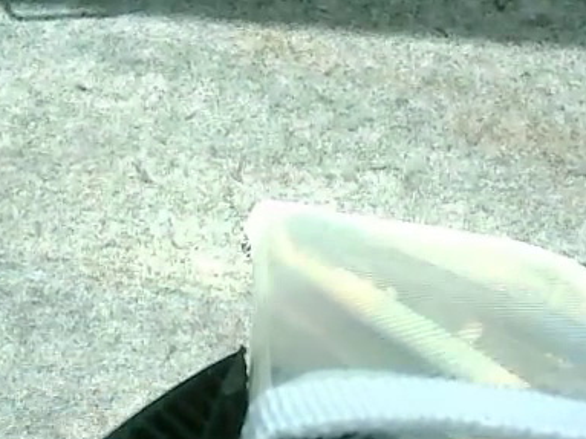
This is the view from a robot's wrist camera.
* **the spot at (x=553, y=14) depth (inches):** 13.7
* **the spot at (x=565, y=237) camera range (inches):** 11.8
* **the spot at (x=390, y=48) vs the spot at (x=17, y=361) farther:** spot at (x=390, y=48)
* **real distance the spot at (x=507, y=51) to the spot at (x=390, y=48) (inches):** 2.2
